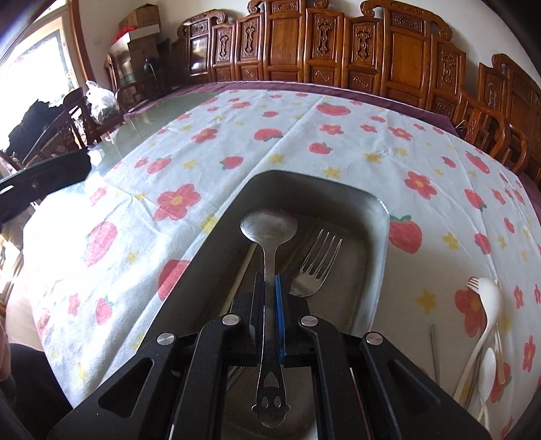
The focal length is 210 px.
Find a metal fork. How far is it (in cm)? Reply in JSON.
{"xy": [307, 283], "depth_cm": 17.1}
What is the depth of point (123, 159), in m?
0.37
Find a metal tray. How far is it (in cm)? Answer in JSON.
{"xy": [320, 203], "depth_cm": 18.9}
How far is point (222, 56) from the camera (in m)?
1.06
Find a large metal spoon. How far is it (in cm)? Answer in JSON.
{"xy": [267, 228], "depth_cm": 15.2}
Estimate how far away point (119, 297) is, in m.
0.17
